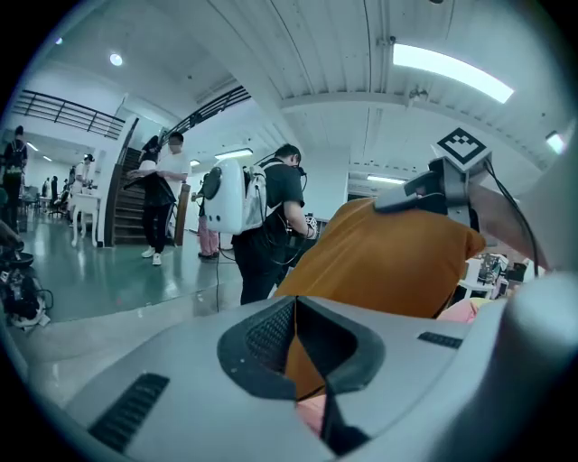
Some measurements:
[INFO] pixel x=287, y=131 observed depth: 2.02 m
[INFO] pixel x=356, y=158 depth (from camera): 2.76 m
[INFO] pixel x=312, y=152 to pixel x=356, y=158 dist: 1.04 m
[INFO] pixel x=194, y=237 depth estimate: 3.25 m
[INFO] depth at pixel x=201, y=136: 2.43 m
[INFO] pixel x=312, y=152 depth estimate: 2.67 m
